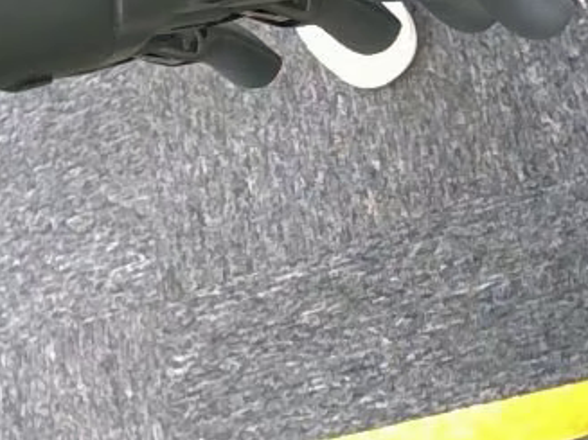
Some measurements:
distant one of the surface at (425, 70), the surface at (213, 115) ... the surface at (213, 115)
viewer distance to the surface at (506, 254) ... 26 inches
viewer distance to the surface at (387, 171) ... 30 inches
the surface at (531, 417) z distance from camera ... 25 inches
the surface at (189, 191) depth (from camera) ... 34 inches
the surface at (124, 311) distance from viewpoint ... 34 inches
